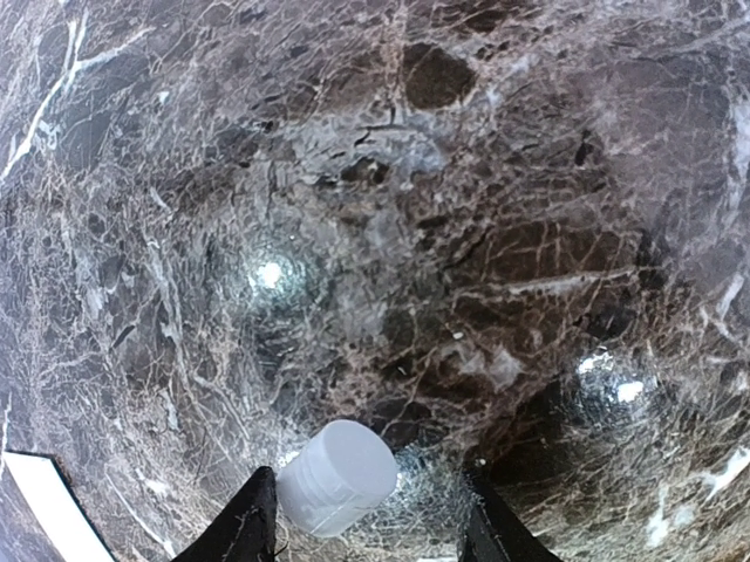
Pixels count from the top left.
in-plane offset from the tool axis to the white cap (millimeters; positive means left and up): +5, +14
